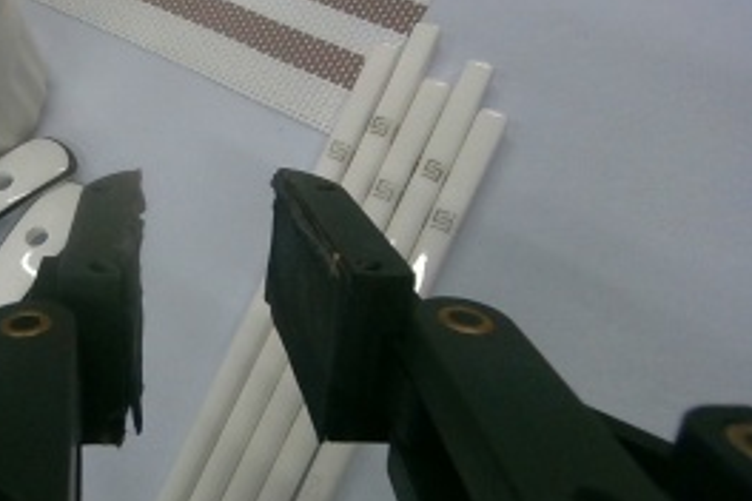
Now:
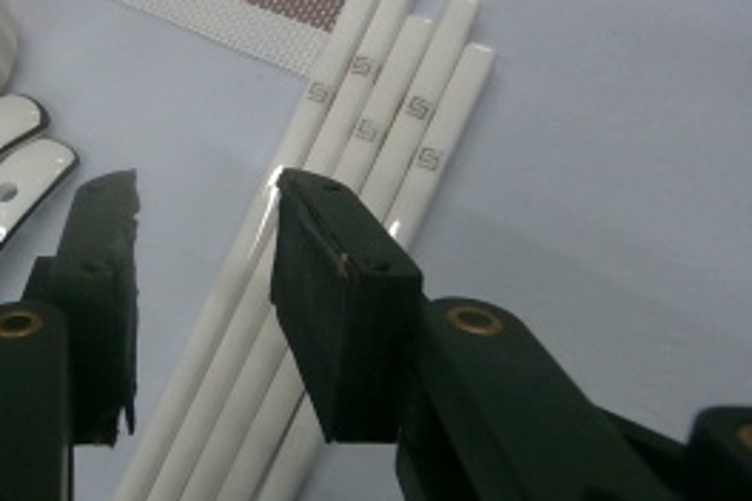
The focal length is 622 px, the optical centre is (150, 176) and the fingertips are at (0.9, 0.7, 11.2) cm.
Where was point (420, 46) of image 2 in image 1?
[435, 109]
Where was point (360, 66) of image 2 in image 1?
[378, 126]
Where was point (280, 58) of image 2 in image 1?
[301, 112]
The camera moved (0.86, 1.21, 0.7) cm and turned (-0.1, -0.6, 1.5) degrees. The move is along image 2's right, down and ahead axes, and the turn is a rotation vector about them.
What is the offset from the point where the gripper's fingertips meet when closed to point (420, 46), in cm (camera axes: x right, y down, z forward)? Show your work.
Match in image 1: (435, 109)
Lens distortion: small
Corrected for the turn = (435, 109) rotated by (0.1, 0.6, -1.5) degrees = (441, 100)
Shift in y = 100 - 46 = 54 px
Pixels from centre = 100 - 176 = -76 px
Depth = (focal length * move down - pixels from centre * move ahead) / shift = (622 * 1.21 - (-76) * 0.7) / 54 = (752.62 - (-53.2)) / 54 = 805.82 / 54 = 14.9 cm
Right of the camera = (x - centre x) * depth / focal length = (420 - 150) * 14.9 / 622 = 6.5 cm
Down from the camera = (y - centre y) * depth / focal length = (46 - 176) * 14.9 / 622 = -3.1 cm
Offset = (right, down, depth) - fingertips = (6.5, -3.1, 14.9) - (0.9, 0.7, 11.2) = (5.6, -3.8, 3.7) cm
Between the fingers? no
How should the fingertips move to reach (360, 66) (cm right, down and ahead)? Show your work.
Match in image 1: (378, 126)
Lens distortion: small
Corrected for the turn = (378, 126) rotated by (0.1, 0.6, -1.5) degrees = (384, 119)
Shift in y = 119 - 66 = 53 px
Pixels from centre = 119 - 176 = -57 px
Depth = (focal length * move down - pixels from centre * move ahead) / shift = (622 * 1.21 - (-57) * 0.7) / 53 = (752.62 - (-39.9)) / 53 = 792.52 / 53 = 15.0 cm
Right of the camera = (x - centre x) * depth / focal length = (360 - 150) * 15.0 / 622 = 5.1 cm
Down from the camera = (y - centre y) * depth / focal length = (66 - 176) * 15.0 / 622 = -2.7 cm
Offset = (right, down, depth) - fingertips = (5.1, -2.7, 15.0) - (0.9, 0.7, 11.2) = (4.2, -3.4, 3.8) cm
Between the fingers? no
